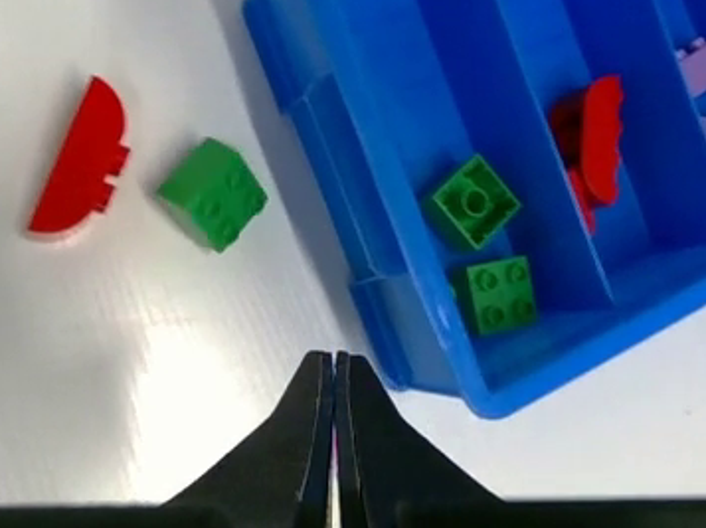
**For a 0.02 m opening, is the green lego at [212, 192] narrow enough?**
no

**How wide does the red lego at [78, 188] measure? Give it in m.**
0.020 m

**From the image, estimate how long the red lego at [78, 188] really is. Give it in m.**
0.055 m

